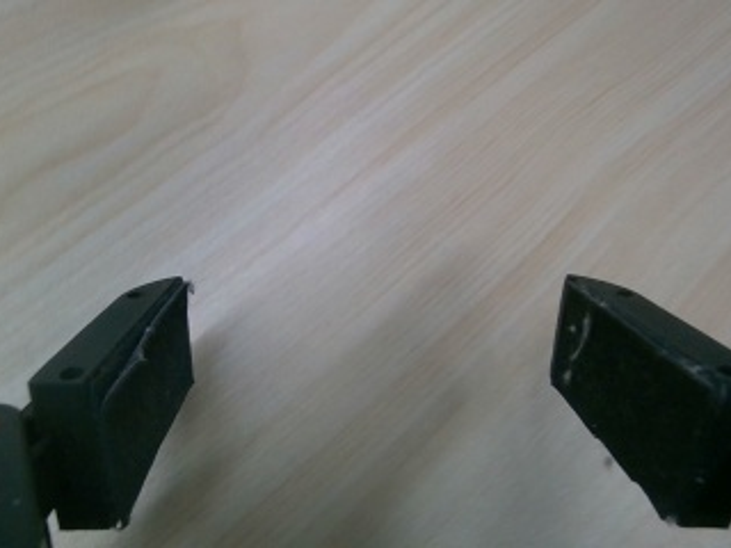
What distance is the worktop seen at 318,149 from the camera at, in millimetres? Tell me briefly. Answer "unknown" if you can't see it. Its depth is about 138 mm.
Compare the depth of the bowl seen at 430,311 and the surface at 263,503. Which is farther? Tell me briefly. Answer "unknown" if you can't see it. unknown
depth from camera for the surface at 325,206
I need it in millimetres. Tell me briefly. The surface at 325,206 sits about 133 mm away.
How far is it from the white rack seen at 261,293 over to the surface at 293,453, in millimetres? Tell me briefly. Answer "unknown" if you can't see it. unknown
